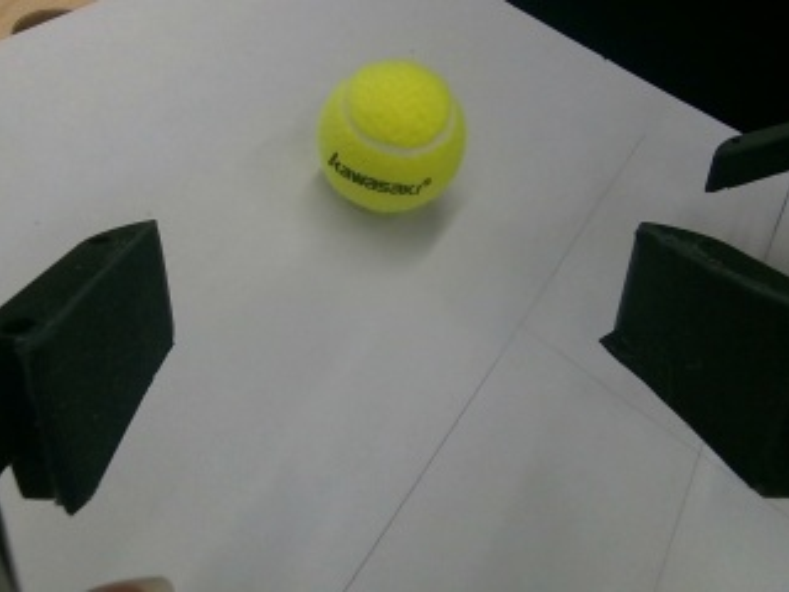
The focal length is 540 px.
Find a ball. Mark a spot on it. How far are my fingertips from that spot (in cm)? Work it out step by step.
Where the fingertips would meet: at (383, 273), depth ≈ 10.8 cm
Ball: at (393, 119), depth ≈ 21.6 cm
Ahead = object depth - fingertip depth = 21.6 - 10.8 = 10.8 cm
Right of the fingertips ≈ 0.9 cm
Down from the fingertips ≈ -6.7 cm
Distance = √(ahead² + right² + down²) = √(10.8² + 0.9² + (-6.7)²) = 12.7 cm
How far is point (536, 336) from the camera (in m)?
0.25
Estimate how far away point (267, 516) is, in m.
0.18
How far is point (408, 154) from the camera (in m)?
0.22
